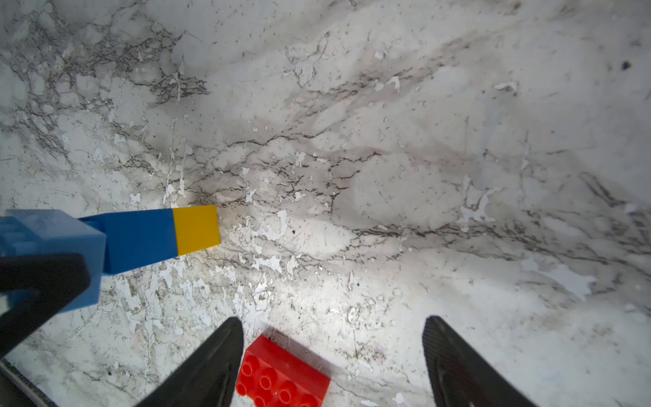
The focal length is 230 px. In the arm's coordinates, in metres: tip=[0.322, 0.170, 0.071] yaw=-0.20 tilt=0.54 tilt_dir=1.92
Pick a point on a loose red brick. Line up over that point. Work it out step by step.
Loose red brick: at (281, 377)
Going straight down, the gripper lands at: (356, 279)
Error right in the picture ~ -0.049 m
Error up in the picture ~ -0.065 m
Picture right, in the arm's axes = (cos(yaw), sin(yaw)) = (cos(-0.20), sin(-0.20)) = (0.980, -0.199)
Picture up, in the arm's axes = (-sin(yaw), cos(yaw)) = (0.199, 0.980)
Move = error right * picture right + error up * picture up = -0.049 * (0.980, -0.199) + (-0.065) * (0.199, 0.980) = (-0.061, -0.054) m
Goal = tip + move = (0.322, 0.170) + (-0.061, -0.054) = (0.261, 0.116) m
Distance to move = sqrt((-0.061)**2 + (-0.054)**2) = 0.081 m
Already lined up (within 0.02 m)? 0.081 >= 0.02, so no
